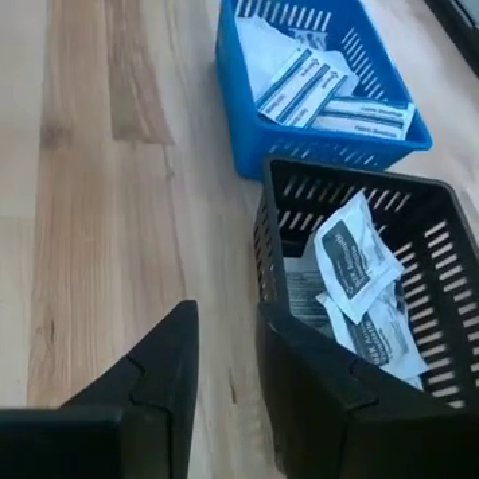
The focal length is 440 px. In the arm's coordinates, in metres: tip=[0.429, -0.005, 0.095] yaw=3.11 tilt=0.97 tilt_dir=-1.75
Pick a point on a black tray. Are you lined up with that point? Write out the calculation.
Black tray: pixel (401, 310)
Where the gripper would land if lowered vertically: (161, 415)
Gap right in the image ≈ 0.124 m
Gap up in the image ≈ 0.057 m
Image right, in the arm's axes = (cos(yaw), sin(yaw)) = (cos(3.11), sin(3.11)) = (-1.000, 0.032)
Image up, in the arm's axes = (-sin(yaw), cos(yaw)) = (-0.032, -1.000)
Move = gap right × image right + gap up × image up = 0.124 × (-1.000, 0.032) + 0.057 × (-0.032, -1.000) = (-0.126, -0.053) m
Goal = tip + move = (0.429, -0.005) + (-0.126, -0.053) = (0.303, -0.058) m
Length of the move = √((-0.126)² + (-0.053)²) = 0.137 m
Lined up (within 0.02 m)? 0.137 ≥ 0.02, so no
